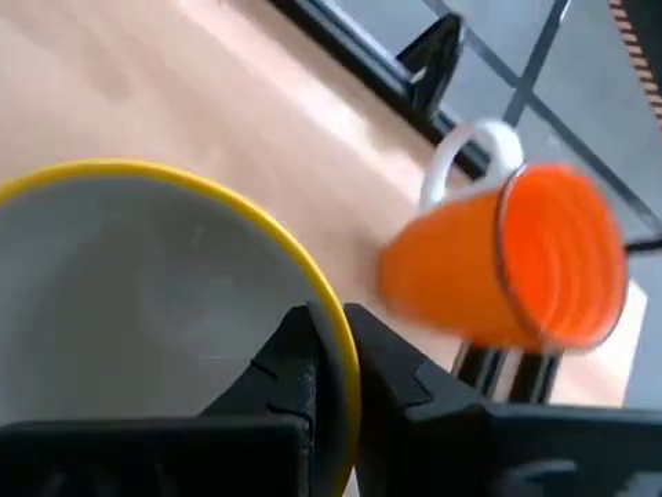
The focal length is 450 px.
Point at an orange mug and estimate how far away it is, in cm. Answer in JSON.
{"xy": [504, 267], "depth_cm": 18.4}
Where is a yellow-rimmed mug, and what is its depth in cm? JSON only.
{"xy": [108, 283], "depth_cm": 11.6}
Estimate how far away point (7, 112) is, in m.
0.214
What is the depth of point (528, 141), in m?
1.781
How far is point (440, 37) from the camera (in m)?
0.364
